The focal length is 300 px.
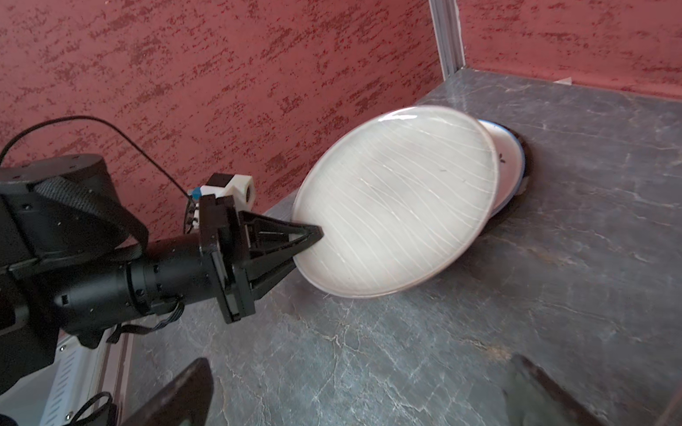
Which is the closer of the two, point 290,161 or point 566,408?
point 566,408

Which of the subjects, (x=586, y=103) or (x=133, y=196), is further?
(x=133, y=196)

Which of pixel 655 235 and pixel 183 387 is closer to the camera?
pixel 183 387

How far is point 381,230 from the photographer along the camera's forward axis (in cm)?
28.0

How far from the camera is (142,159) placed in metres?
0.47

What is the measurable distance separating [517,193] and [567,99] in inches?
8.20

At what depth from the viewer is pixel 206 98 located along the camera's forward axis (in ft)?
1.54

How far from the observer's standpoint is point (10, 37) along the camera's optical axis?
0.36m

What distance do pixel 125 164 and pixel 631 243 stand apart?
623 millimetres

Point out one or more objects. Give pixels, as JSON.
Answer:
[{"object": "white watermelon-print round plate", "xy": [506, 169]}]

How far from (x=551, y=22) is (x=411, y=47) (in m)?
0.24

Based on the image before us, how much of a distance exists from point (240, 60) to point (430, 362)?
1.523 feet

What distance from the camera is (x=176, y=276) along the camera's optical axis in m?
0.24

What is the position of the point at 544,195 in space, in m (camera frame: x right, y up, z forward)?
(0.224, 0.018, 0.317)

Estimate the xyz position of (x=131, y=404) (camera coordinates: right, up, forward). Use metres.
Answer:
(-0.248, -0.213, 0.371)

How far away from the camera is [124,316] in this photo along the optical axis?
0.778 ft

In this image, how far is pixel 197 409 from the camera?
0.09 m

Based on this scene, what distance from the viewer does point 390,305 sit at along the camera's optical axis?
1.014ft
